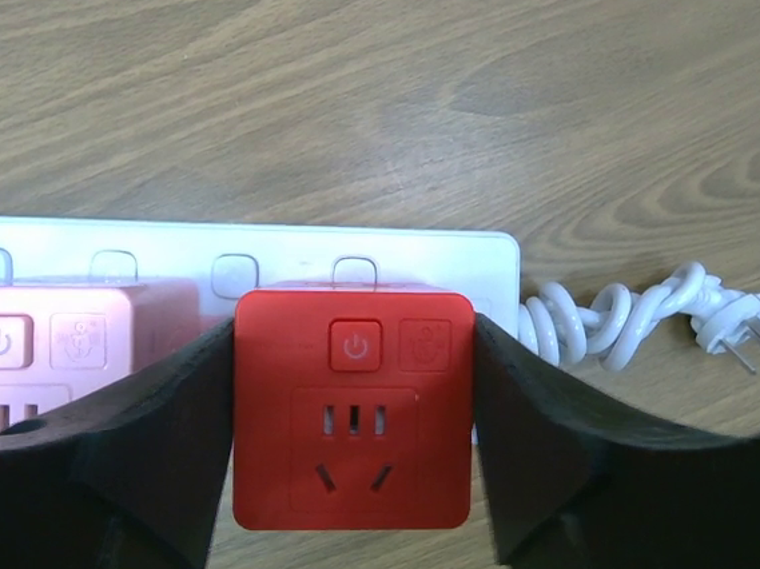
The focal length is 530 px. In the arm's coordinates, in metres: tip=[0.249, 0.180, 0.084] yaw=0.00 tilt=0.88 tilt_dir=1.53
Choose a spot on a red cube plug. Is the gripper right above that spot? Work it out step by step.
Red cube plug: pixel (354, 377)
Spot straight below the gripper: (355, 329)
Error right in the picture ~ -0.001 m
Error up in the picture ~ -0.009 m
Picture right, in the arm's axes = (cos(yaw), sin(yaw)) = (cos(0.00), sin(0.00)) = (1.000, 0.000)
Picture up, in the arm's axes = (-sin(yaw), cos(yaw)) = (0.000, 1.000)
Move = error right * picture right + error up * picture up = -0.001 * (1.000, 0.000) + (-0.009) * (0.000, 1.000) = (-0.001, -0.009) m
Target = tip + move = (0.249, 0.180) + (-0.001, -0.009) = (0.248, 0.171) m
Length of the move = sqrt((-0.001)**2 + (-0.009)**2) = 0.009 m
Lined up (within 0.02 m)? 0.009 < 0.02, so yes
